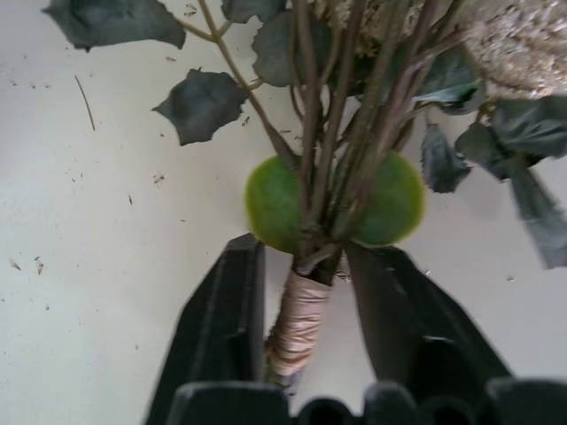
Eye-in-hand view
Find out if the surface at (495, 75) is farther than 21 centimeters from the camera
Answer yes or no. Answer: No.
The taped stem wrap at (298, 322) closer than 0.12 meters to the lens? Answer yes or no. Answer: Yes.
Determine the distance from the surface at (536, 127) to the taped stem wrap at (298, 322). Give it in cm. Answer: 8
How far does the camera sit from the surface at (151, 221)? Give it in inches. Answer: 5
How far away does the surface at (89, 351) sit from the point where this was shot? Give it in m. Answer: 0.12
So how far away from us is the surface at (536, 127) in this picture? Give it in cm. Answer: 8
